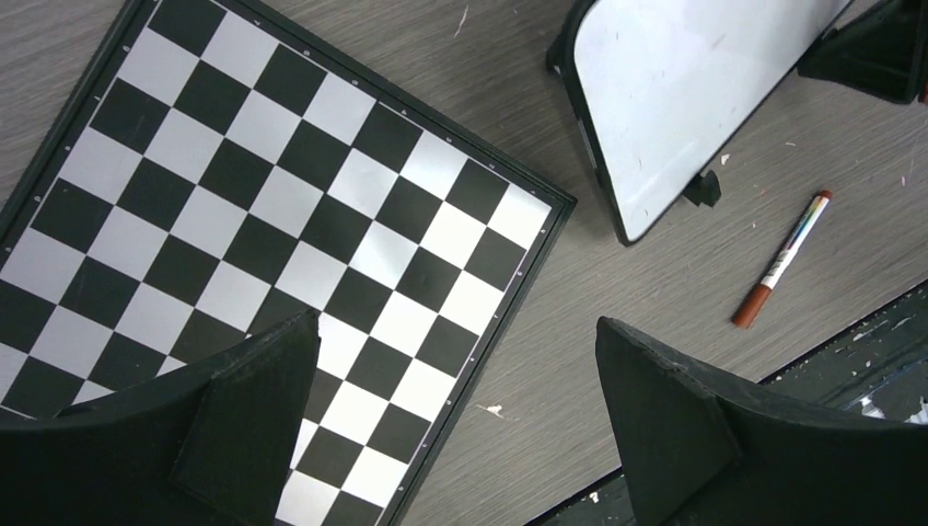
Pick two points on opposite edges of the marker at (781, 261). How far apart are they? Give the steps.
Real span ≈ 14.1 cm
Endpoints: (738, 326), (828, 191)
Apparent span = √((828 − 738)² + (326 − 191)²) = 162 px
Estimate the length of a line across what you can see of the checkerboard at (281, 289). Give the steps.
Real span ≈ 30.6 cm
Endpoints: (45, 159), (464, 390)
Apparent span = √((464 − 45)² + (390 − 159)²) = 478 px
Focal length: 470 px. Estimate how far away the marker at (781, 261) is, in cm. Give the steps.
Depth = focal length × real span ÷ apparent span = 470 × 14.1 ÷ 162 = 40.9 cm
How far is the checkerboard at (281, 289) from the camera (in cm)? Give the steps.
Depth = focal length × real span ÷ apparent span = 470 × 30.6 ÷ 478 = 30.1 cm
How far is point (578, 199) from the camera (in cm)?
37.0
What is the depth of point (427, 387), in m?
0.339
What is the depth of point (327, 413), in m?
0.326
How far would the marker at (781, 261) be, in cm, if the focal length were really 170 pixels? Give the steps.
Depth = focal length × real span ÷ apparent span = 170 × 14.1 ÷ 162 = 14.8 cm
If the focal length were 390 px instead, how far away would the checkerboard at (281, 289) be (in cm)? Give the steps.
Depth = focal length × real span ÷ apparent span = 390 × 30.6 ÷ 478 = 25.0 cm
